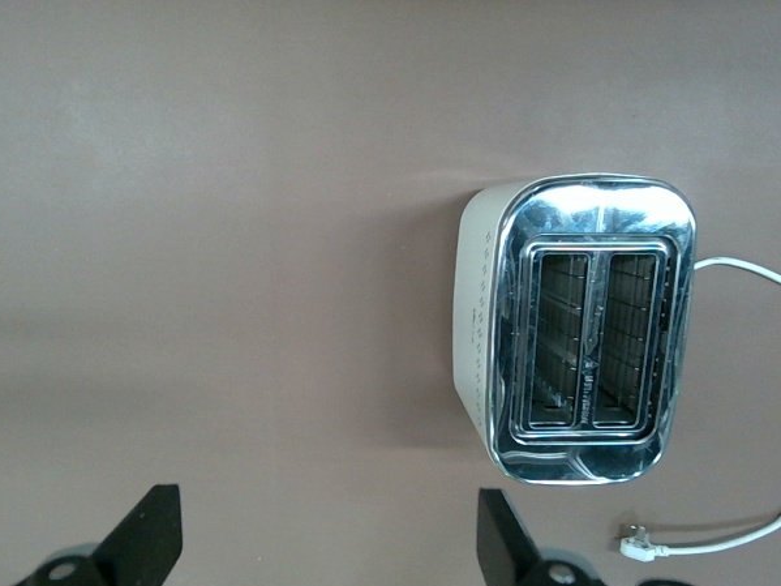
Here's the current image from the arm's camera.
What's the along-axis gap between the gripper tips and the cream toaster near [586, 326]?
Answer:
8.9 inches ahead.
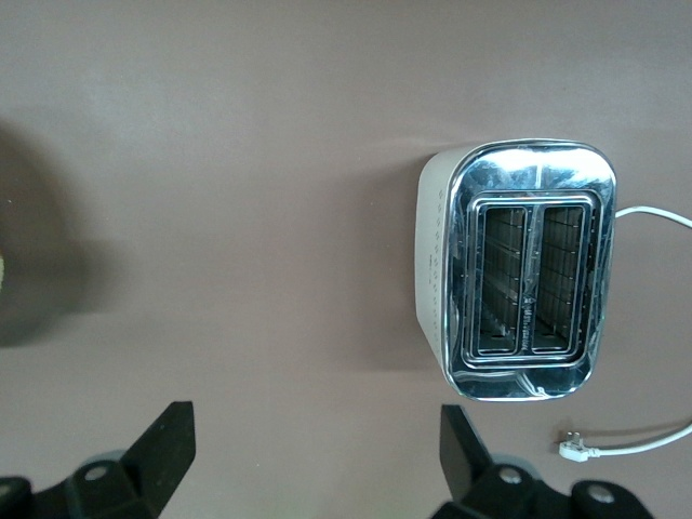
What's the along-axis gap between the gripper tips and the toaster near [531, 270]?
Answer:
8.5 inches ahead.
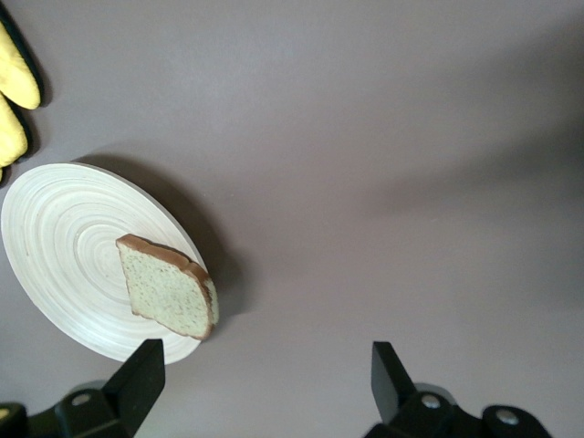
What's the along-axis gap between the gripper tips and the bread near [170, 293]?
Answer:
9.9 inches ahead.
